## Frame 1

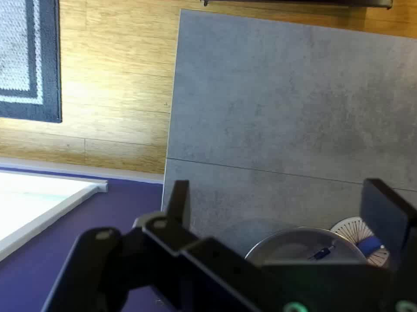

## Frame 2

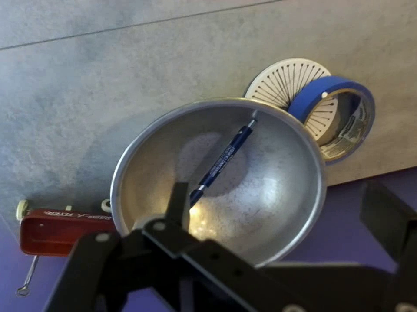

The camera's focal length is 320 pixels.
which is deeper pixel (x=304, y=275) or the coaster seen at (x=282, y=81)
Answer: the coaster seen at (x=282, y=81)
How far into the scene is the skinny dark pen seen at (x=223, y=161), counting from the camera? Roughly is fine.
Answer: 33 centimetres or so.
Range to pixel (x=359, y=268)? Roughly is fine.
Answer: 9 centimetres from the camera.
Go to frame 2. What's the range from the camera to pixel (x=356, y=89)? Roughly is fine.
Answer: Maybe 31 centimetres.
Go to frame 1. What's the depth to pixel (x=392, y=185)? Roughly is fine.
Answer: That's 51 centimetres.
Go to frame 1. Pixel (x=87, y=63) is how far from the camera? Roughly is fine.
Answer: Pixel (x=87, y=63) sits about 108 centimetres away.
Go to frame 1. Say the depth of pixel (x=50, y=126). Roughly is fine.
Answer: It's roughly 114 centimetres from the lens.
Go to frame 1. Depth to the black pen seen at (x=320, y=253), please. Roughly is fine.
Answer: The black pen seen at (x=320, y=253) sits about 53 centimetres away.
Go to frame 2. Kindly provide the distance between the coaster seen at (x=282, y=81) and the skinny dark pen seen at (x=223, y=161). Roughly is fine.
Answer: Close to 10 centimetres.
